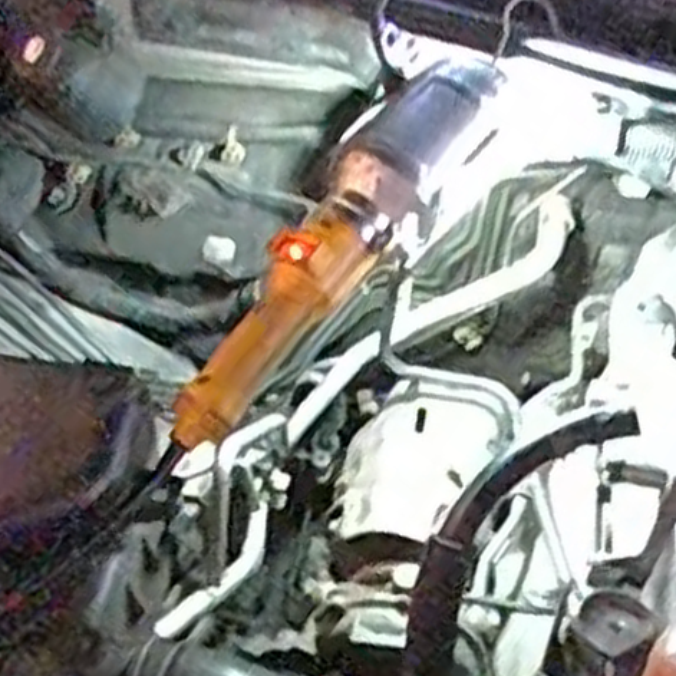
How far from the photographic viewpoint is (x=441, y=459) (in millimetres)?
813

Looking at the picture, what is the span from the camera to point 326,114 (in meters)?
0.89

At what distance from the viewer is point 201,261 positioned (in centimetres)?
100.1

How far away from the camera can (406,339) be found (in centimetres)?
96.9

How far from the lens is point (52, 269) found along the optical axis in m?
1.03

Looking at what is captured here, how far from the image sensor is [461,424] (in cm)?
85.1

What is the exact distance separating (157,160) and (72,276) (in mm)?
161

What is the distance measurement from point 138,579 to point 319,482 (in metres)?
0.47

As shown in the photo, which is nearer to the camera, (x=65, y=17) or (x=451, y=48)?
(x=451, y=48)

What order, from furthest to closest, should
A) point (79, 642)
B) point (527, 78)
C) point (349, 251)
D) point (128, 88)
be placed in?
point (128, 88)
point (527, 78)
point (349, 251)
point (79, 642)

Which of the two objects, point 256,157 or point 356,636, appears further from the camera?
point 256,157

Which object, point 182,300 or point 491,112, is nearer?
point 491,112

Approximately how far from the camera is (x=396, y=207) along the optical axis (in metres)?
0.66

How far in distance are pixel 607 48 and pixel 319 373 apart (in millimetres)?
404

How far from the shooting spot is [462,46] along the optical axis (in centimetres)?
72.4

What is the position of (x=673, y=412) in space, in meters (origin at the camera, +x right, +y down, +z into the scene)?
(0.248, 0.055, 0.807)

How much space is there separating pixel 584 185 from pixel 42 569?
1.855 feet

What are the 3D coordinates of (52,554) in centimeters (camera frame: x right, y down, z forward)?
(-14.1, 10.7, 54.1)

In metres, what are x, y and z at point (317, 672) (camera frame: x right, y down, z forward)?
(-0.013, 0.216, 0.705)

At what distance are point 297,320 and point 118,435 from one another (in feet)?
0.39

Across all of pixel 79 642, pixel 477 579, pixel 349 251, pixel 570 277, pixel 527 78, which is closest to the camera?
pixel 79 642

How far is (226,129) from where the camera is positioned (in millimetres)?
911

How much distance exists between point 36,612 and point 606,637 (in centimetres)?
28.1
